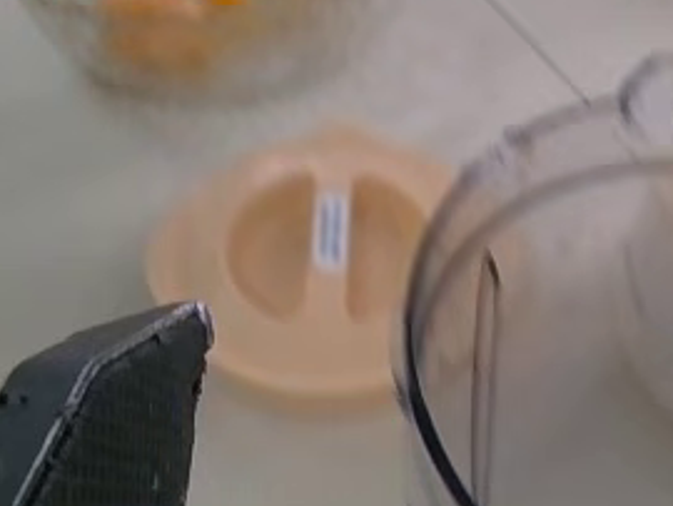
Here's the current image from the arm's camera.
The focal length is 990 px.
Measured in 3D, the distance from the surface at (x=238, y=76) to the surface at (x=18, y=444) is 0.418 m.
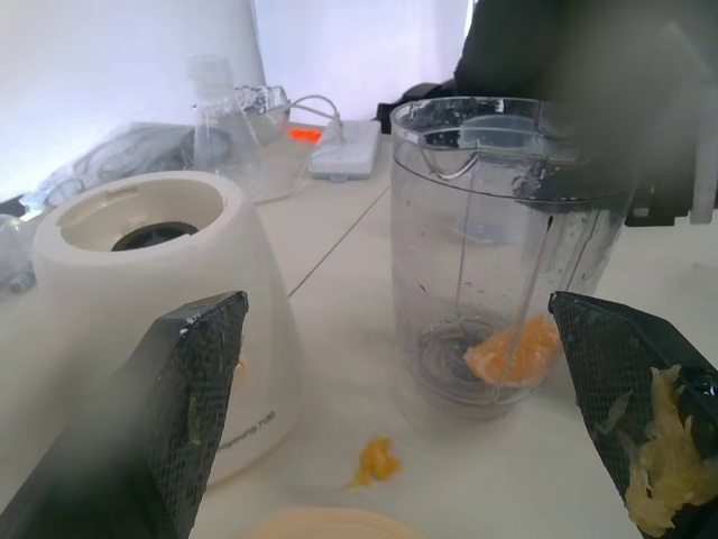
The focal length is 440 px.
Measured in 3D, the distance from the surface at (x=459, y=357) to the surface at (x=185, y=256) is 0.156 m.
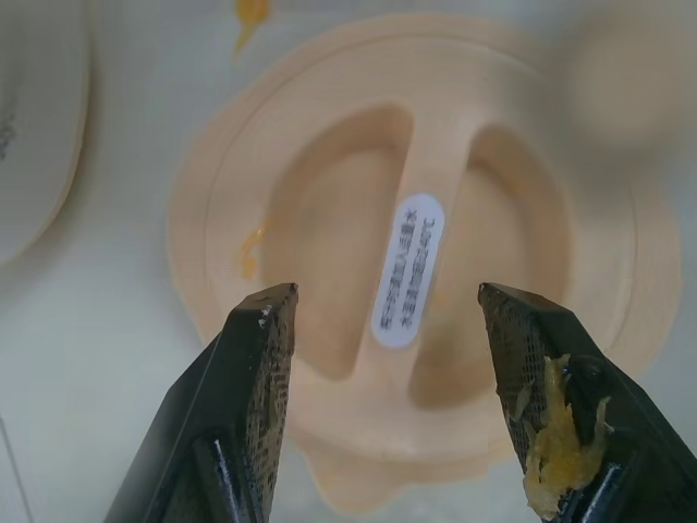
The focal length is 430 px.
Measured in 3D, the distance from the surface at (x=497, y=154) to the surface at (x=425, y=446) is 0.079 m.
